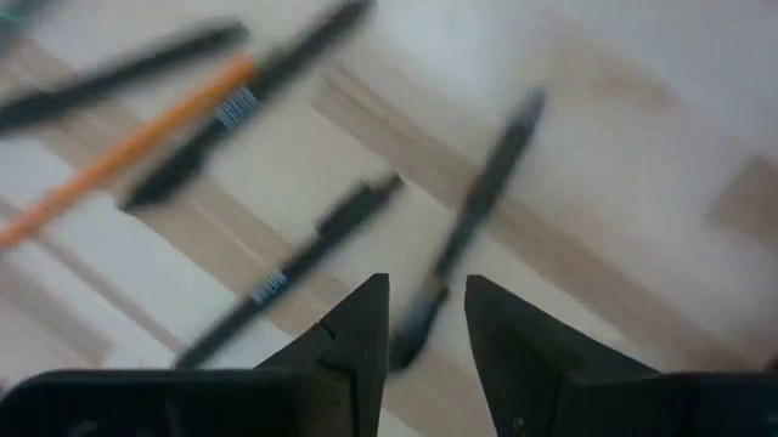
### For alignment with the orange pencil, would you move the gripper left or right? Answer in a sentence.
Compared with the jaws, the orange pencil is off to the left.

### How far does the black pen at pixel (287, 62) sit to either side of the jaws? Answer in a sentence.
To be in line with the black pen at pixel (287, 62), the fingertips should slide 6 centimeters to the left.

### Is the orange pencil higher or lower than the gripper's aim point in the wrist camera, and by what distance? Answer in a sentence.
In the gripper frame, the vertical correction needed to align with the orange pencil is 4 centimeters up.

### How far is it, along the gripper's heading, from the fingertips to the dark pen at pixel (411, 331)? Answer in a sentence.
The approach-axis offset between the TCP and the dark pen at pixel (411, 331) is 5 centimeters.

### Measured only along the gripper's pointing direction, how far away from the fingertips is the orange pencil? Answer in a sentence.
Along where the gripper points, the separation between its tips and the orange pencil is 8 centimeters.

